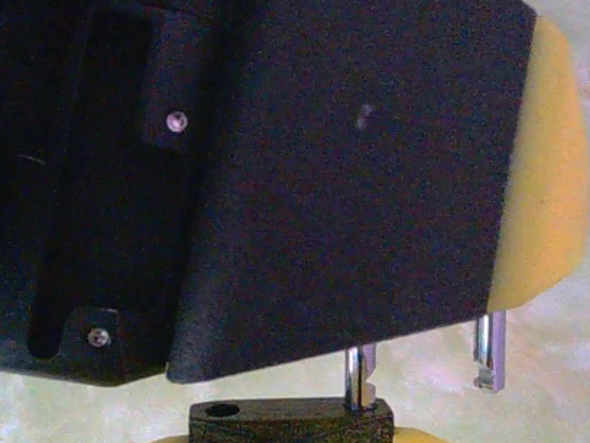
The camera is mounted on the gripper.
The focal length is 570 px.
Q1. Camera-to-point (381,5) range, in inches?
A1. 2.4 inches

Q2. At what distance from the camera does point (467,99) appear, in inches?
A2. 2.5 inches

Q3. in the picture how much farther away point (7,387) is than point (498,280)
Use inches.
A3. 7.3 inches

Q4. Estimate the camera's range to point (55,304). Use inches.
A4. 2.5 inches

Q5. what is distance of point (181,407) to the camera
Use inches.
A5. 8.3 inches

